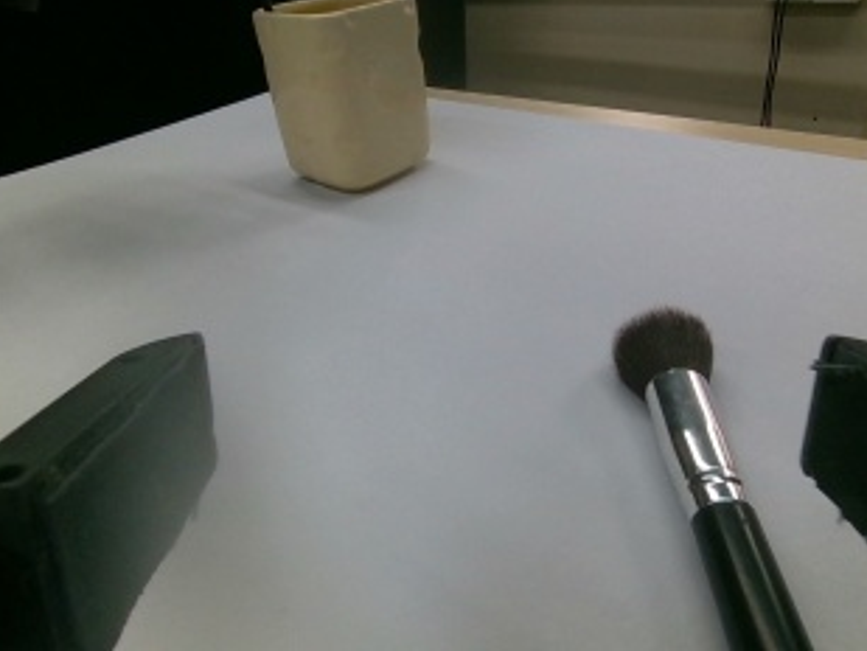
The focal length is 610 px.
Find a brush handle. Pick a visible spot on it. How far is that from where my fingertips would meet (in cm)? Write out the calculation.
Where the fingertips would meet: at (498, 349), depth ≈ 11.2 cm
Brush handle: at (758, 615), depth ≈ 13.5 cm
Ahead = object depth − fingertip depth = 13.5 − 11.2 = 2.3 cm
Right of the fingertips ≈ 6.0 cm
Down from the fingertips ≈ 6.1 cm
Straight-line distance = √(ahead² + right² + down²) = √(2.3² + 6.0² + 6.1²) = 8.9 cm
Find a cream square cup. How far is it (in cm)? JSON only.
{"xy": [338, 40], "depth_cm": 34.4}
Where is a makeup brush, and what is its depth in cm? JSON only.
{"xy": [663, 340], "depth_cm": 20.7}
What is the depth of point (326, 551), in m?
0.177
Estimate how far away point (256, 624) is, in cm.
16.1
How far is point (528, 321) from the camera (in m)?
0.262
